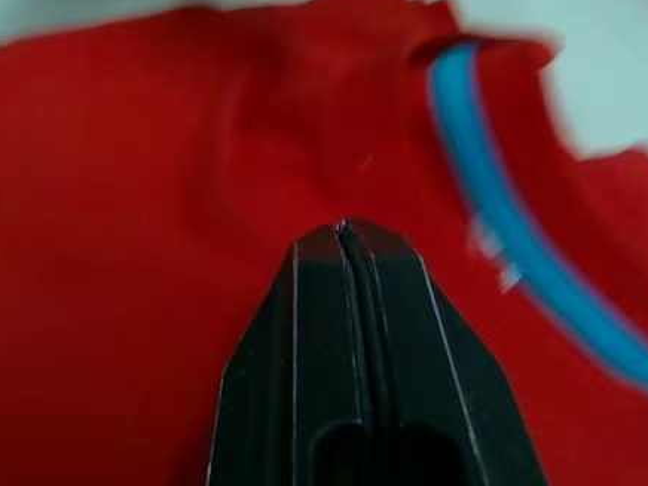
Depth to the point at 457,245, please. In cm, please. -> Around 14.0 centimetres.
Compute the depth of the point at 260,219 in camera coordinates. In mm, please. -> Its depth is about 134 millimetres.
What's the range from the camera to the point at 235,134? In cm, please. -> It's roughly 15.1 centimetres from the lens.
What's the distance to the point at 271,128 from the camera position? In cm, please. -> 15.5 centimetres or so.
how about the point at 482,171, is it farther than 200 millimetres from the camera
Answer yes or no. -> no
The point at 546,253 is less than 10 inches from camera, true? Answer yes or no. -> yes
